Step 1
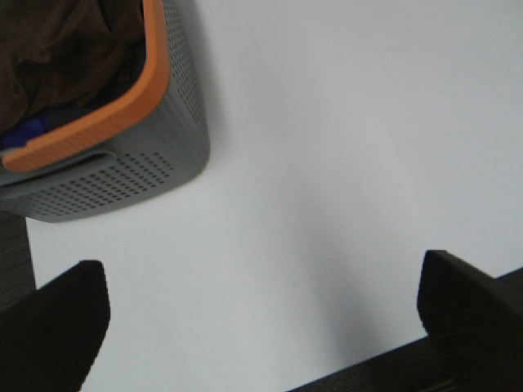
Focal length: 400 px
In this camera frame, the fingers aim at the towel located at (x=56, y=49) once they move up.
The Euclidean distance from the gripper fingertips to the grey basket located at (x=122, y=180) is 32 cm.
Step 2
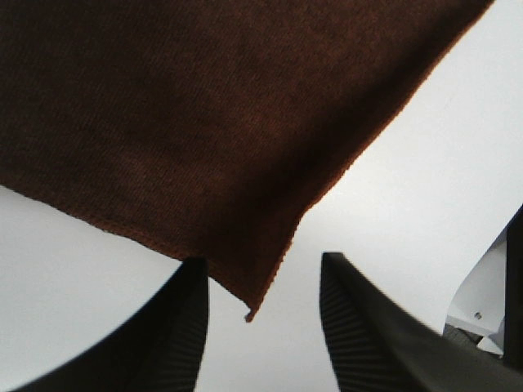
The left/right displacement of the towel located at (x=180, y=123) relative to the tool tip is 3 cm left.
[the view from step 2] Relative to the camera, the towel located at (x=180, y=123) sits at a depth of 15 cm.
